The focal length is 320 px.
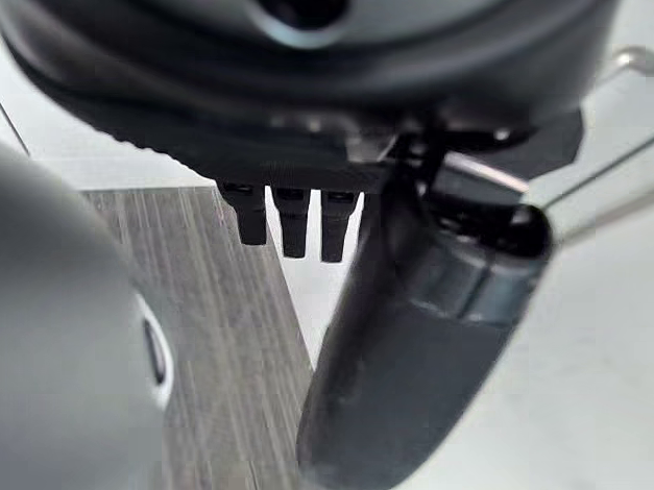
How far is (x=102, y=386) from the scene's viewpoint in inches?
4.97

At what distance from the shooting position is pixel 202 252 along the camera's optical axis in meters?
0.747

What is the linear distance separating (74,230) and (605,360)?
1.025ft

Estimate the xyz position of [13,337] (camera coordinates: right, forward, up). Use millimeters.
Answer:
(-100, 104, -30)

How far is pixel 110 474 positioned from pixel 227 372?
1.831 ft

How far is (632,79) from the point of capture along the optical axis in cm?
16.2

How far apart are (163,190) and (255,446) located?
0.602 meters

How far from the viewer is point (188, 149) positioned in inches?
2.60

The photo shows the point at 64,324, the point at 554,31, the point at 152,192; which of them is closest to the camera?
the point at 554,31

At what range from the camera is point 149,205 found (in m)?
0.755

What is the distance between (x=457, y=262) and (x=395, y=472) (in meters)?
0.064

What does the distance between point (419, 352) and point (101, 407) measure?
13.2cm

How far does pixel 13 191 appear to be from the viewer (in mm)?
141

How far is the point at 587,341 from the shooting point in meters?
0.203

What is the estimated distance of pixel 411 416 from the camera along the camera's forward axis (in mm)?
66

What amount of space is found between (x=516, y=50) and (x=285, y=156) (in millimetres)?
42

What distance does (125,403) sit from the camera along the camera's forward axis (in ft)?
0.443

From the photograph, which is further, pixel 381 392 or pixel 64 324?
pixel 64 324

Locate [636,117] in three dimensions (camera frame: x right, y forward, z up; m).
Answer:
(0.167, 0.164, 0.069)

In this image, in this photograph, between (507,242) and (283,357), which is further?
(283,357)

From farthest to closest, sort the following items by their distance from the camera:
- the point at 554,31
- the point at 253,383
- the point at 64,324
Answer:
the point at 253,383
the point at 64,324
the point at 554,31

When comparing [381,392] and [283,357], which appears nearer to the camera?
[381,392]

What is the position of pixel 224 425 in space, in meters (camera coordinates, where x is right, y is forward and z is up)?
(-0.192, 0.596, -0.341)
